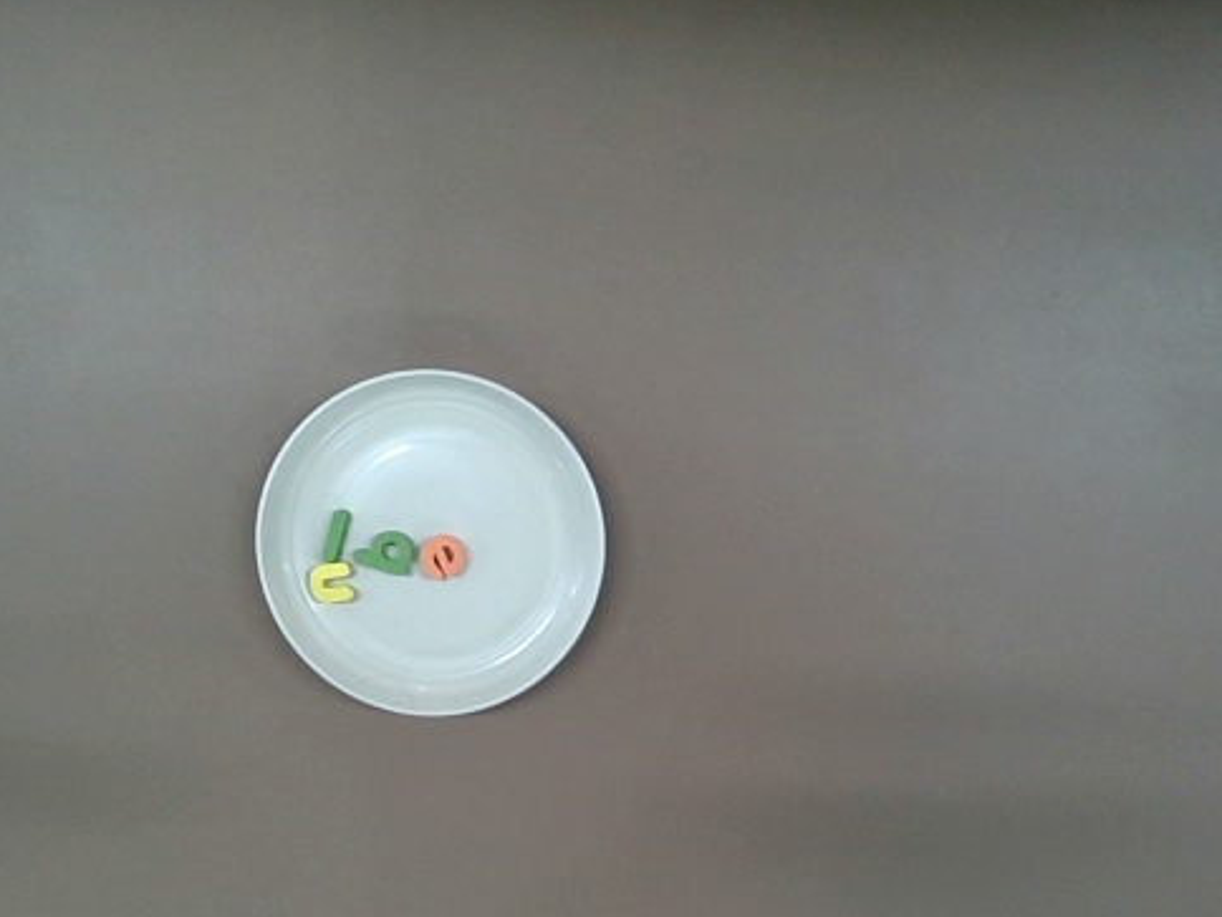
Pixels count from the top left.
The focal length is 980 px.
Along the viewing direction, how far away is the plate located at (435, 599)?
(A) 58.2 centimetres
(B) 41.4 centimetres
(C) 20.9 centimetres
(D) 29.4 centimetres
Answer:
A
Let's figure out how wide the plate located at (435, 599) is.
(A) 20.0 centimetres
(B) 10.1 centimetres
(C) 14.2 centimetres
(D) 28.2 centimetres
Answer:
A
